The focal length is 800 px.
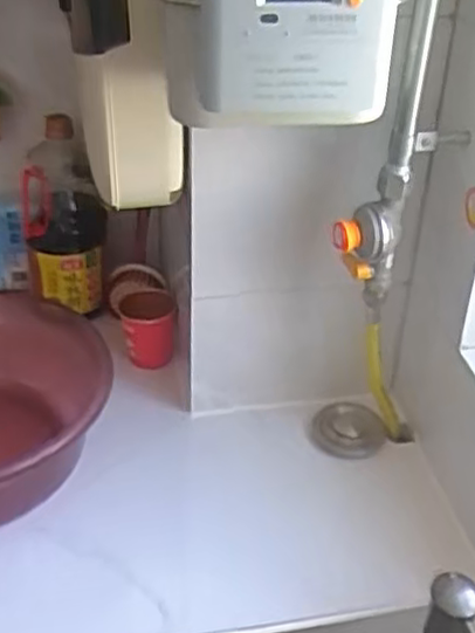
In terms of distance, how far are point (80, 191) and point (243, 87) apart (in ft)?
1.91

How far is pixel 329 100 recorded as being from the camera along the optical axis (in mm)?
571

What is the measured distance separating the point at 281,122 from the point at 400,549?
1.803 ft

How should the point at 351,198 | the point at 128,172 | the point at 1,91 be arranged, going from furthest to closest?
1. the point at 1,91
2. the point at 351,198
3. the point at 128,172

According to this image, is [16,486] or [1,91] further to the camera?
[1,91]

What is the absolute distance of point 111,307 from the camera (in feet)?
3.50

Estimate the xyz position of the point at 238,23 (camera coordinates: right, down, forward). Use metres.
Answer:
(0.000, -0.202, 0.536)

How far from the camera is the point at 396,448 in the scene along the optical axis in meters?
0.93

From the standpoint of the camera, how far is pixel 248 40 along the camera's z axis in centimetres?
54.5

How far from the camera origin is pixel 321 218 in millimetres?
904

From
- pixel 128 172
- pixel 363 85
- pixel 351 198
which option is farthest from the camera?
pixel 351 198

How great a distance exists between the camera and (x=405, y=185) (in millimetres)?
741

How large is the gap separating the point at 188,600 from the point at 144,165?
51.4 centimetres

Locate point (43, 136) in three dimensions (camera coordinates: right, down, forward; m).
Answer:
(-0.254, -0.237, 1.038)

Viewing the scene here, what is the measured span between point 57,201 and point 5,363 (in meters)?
0.23

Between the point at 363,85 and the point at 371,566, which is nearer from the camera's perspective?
the point at 363,85

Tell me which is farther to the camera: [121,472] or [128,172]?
[121,472]

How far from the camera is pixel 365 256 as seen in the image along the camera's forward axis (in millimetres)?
776

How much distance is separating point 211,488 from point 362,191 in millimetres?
393

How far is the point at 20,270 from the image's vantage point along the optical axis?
1.15 m

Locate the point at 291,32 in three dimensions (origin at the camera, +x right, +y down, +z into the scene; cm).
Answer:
(3.7, -19.6, 53.4)

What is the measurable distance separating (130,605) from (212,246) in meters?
0.38

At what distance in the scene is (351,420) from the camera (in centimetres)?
95.4
